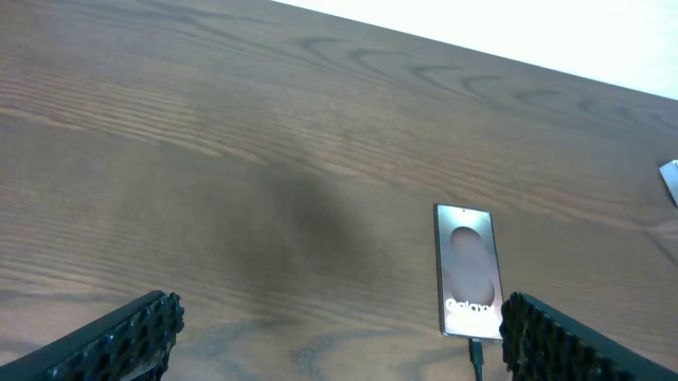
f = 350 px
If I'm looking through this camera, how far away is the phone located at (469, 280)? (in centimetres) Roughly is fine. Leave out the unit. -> 40
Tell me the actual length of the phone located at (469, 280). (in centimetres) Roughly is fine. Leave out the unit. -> 16
